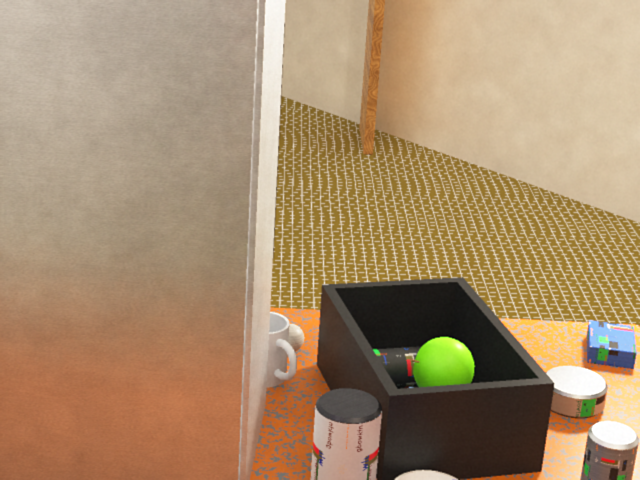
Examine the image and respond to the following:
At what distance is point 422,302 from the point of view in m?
1.675

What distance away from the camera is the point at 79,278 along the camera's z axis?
4.134 ft

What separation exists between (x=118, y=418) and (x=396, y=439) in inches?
12.36

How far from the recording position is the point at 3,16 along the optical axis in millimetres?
1163

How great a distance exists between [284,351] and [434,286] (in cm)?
22.4

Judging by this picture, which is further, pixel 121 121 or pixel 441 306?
pixel 441 306

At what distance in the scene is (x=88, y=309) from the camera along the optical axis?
1.273 metres

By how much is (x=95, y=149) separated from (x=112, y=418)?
30.1cm

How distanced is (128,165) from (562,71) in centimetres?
322.7

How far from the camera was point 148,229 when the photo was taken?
123.5 cm

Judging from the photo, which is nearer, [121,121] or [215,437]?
[121,121]

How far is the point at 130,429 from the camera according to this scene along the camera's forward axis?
1323 mm

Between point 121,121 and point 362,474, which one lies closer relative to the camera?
point 121,121

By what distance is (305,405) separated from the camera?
1582 millimetres

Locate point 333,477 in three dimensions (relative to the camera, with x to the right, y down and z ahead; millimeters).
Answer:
(15, 263, 1370)

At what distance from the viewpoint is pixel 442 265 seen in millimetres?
3701

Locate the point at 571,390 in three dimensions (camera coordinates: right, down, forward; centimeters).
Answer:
(32.3, 19.3, 158.8)

